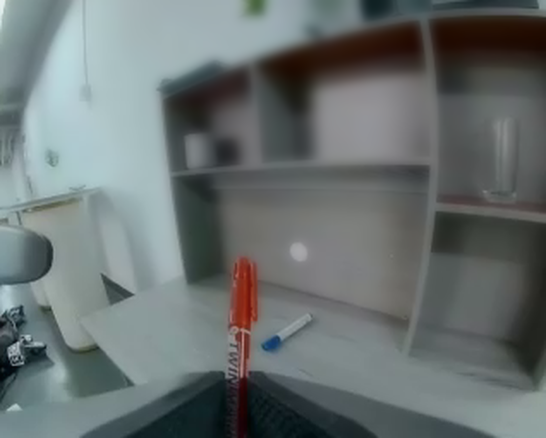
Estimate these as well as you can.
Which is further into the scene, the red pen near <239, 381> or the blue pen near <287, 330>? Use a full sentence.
Of the red pen near <239, 381> and the blue pen near <287, 330>, the camera is farther from the blue pen.

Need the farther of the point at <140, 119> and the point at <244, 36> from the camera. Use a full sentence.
Out of the point at <140, 119> and the point at <244, 36>, the one further from the camera is the point at <140, 119>.

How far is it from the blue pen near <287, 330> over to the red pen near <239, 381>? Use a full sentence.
The actual distance between the blue pen near <287, 330> and the red pen near <239, 381> is close to 431 mm.

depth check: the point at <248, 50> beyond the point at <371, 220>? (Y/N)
Y

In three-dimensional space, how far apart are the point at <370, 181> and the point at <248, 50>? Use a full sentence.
The point at <370, 181> and the point at <248, 50> are 462 mm apart.

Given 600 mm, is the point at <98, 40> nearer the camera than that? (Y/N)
N

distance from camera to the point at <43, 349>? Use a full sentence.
The point at <43, 349> has a depth from the camera of 875 mm.

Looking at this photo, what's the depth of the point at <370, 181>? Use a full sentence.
The point at <370, 181> appears at a camera distance of 526 mm.

